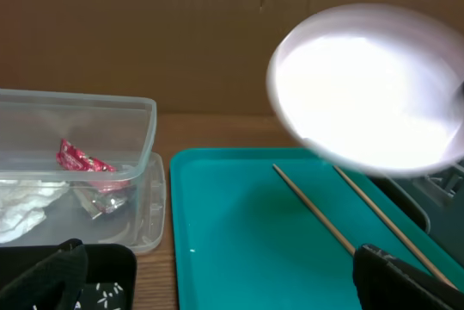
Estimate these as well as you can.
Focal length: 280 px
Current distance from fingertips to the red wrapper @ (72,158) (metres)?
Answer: ~0.340 m
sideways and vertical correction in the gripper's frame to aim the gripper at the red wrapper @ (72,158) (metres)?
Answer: left by 0.199 m, then down by 0.094 m
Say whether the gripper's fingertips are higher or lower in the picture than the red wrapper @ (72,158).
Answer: lower
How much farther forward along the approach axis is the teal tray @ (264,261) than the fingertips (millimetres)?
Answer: ~145 mm
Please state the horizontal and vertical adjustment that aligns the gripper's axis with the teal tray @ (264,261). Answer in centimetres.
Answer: right by 4.5 cm, then down by 15.7 cm
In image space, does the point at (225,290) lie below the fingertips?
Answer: yes
